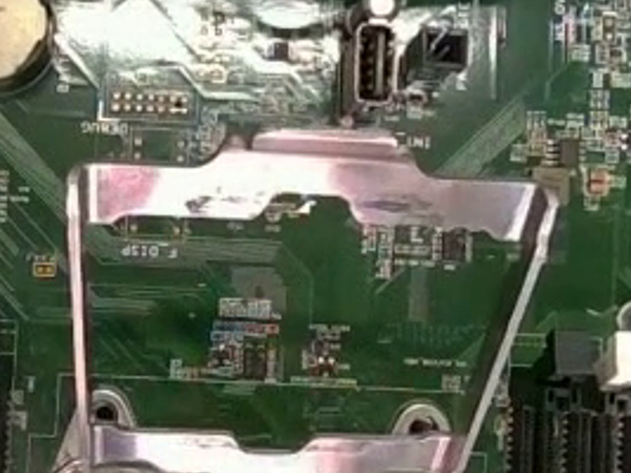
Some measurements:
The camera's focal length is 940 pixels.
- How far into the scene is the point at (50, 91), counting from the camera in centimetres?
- 16.2cm
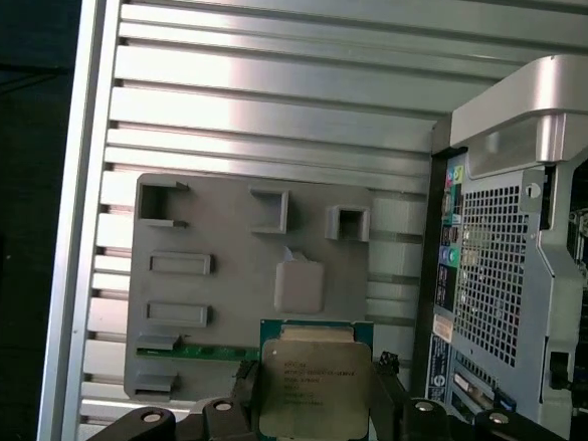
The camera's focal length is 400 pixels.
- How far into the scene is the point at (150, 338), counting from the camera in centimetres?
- 35.3cm
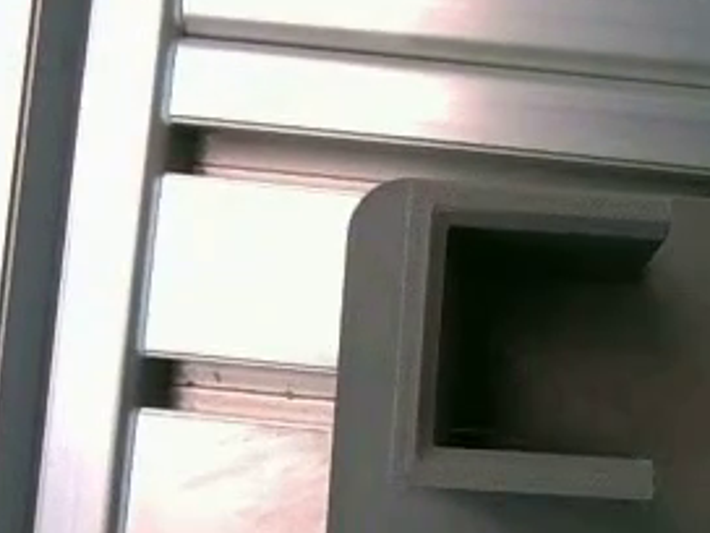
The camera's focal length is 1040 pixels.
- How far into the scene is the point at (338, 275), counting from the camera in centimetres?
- 18.0cm
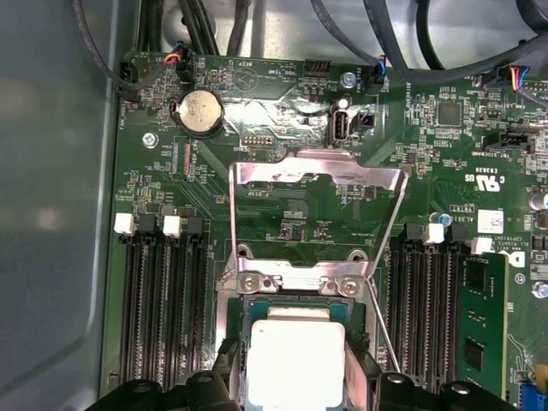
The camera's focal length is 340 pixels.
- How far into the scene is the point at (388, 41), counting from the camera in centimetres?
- 13.1cm
